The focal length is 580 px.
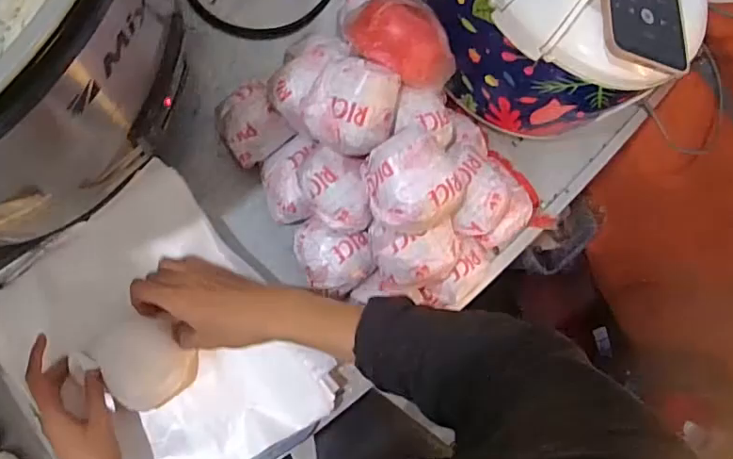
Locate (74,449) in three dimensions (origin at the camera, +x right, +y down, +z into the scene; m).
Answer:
(-0.243, 0.194, 0.428)

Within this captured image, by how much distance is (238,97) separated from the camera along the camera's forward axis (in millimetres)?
519

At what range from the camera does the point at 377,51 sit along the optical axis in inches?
18.99

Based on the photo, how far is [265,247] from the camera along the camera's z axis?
55.2 centimetres

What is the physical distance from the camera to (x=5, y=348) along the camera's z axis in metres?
0.48

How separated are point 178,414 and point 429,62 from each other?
39.7 centimetres

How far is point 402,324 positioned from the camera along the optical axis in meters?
0.44

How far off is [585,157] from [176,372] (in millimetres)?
501

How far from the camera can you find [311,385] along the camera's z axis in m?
0.52

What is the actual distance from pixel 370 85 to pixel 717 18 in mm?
555

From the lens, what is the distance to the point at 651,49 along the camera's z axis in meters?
0.39

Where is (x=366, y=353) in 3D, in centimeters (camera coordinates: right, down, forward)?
(0.1, 9.4, 43.8)

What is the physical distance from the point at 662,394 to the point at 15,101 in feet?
5.05

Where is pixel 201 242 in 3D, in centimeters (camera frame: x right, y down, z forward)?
(-14.9, 1.3, 51.2)

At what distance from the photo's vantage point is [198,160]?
1.828 ft

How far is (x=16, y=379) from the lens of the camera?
478mm
